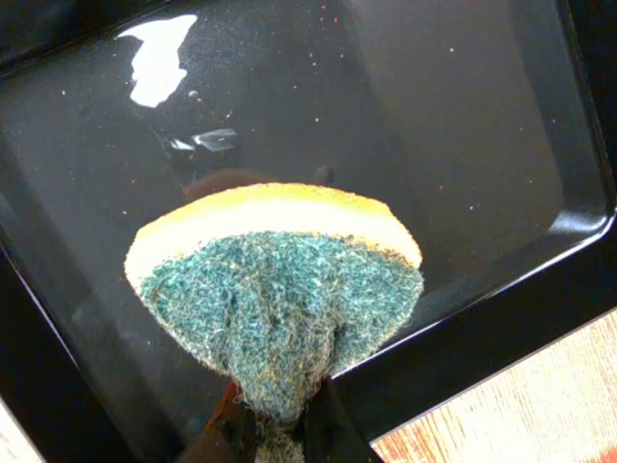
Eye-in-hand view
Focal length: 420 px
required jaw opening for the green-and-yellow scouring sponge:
4.8 cm
